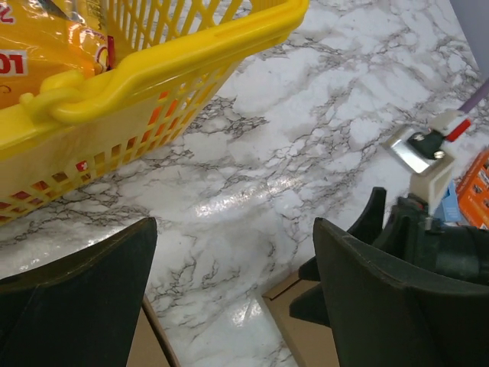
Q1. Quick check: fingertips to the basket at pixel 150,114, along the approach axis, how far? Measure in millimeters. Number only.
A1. 95

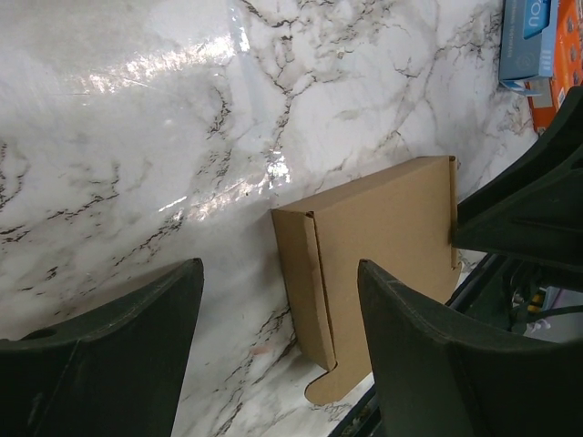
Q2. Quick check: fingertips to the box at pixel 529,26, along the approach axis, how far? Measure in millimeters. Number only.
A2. 244

